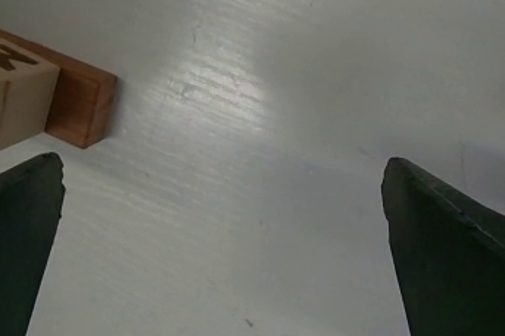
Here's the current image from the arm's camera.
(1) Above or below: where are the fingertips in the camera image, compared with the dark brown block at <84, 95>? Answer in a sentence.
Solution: In the camera image, the fingertips are below the dark brown block at <84, 95>.
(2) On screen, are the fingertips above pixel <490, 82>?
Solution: No.
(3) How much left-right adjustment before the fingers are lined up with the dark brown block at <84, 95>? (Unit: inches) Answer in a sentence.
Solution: To line the gripper up with the dark brown block at <84, 95>, it needs to move 2.2 in left.
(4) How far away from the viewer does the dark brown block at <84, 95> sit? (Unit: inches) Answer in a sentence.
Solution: Relative to the camera, the dark brown block at <84, 95> sits at a depth of 8.8 in.
